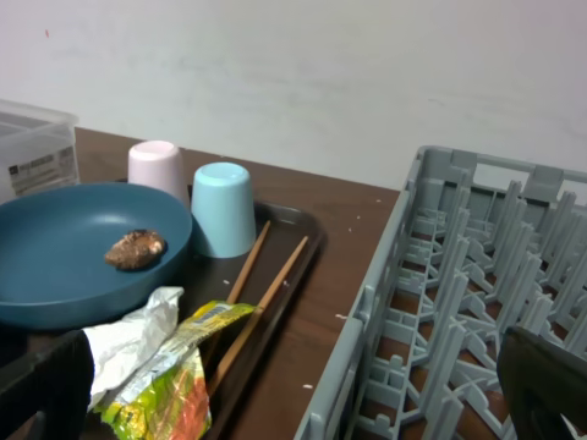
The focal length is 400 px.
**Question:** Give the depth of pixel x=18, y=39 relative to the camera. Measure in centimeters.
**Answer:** Approx. 72.3 cm.

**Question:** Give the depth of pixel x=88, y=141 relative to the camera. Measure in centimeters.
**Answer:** Approx. 70.8 cm.

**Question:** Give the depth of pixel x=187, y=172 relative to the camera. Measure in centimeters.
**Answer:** Approx. 61.7 cm.

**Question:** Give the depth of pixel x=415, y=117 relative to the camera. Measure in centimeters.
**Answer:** Approx. 56.1 cm.

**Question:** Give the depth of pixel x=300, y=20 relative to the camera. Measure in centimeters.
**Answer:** Approx. 55.3 cm.

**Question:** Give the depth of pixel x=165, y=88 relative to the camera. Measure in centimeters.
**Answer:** Approx. 66.9 cm.

